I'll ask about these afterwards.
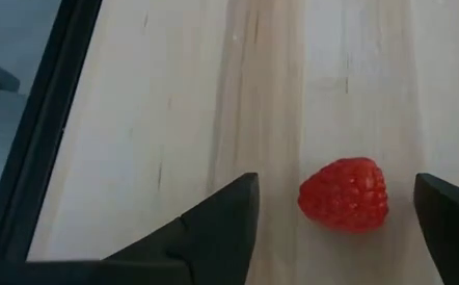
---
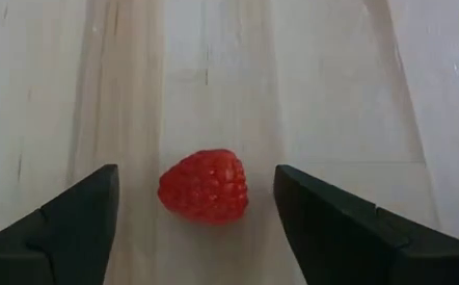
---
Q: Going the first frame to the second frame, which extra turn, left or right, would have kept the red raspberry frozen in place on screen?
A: Left.
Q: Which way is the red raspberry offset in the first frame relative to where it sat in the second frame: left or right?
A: Right.
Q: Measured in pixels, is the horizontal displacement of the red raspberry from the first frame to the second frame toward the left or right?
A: Left.
